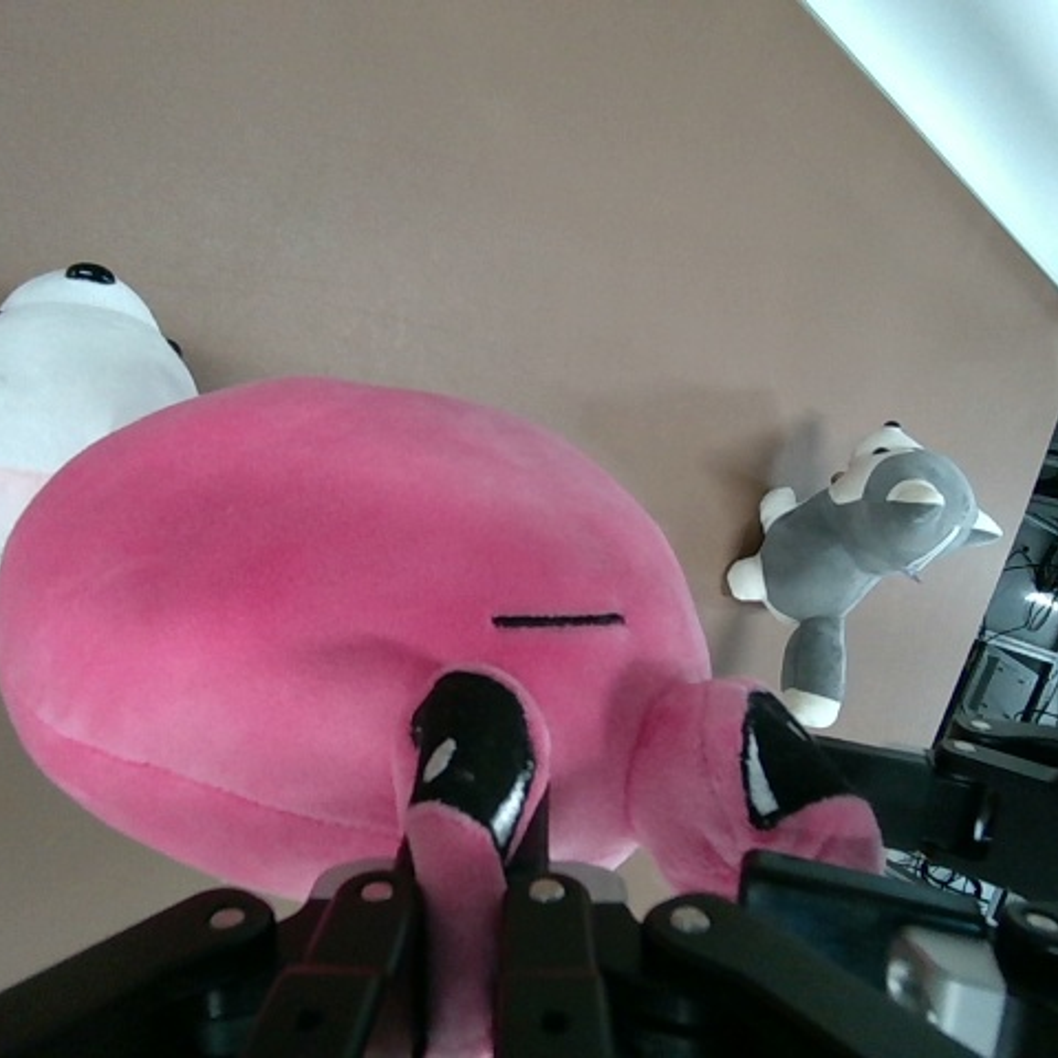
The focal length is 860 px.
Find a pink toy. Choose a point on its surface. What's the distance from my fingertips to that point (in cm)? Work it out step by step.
Where the fingertips would meet: pixel (482, 861), depth ≈ 16.4 cm
Pink toy: pixel (316, 618), depth ≈ 16.6 cm
Forward = object depth − fingertip depth = 16.6 − 16.4 = 0.2 cm
Right of the fingertips ≈ -3.2 cm
Down from the fingertips ≈ -4.7 cm
Total distance = √(forward² + right² + down²) = √(0.2² + (-3.2)² + (-4.7)²) = 5.7 cm
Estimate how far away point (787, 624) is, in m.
0.778
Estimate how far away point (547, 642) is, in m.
0.174
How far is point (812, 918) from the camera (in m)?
0.141
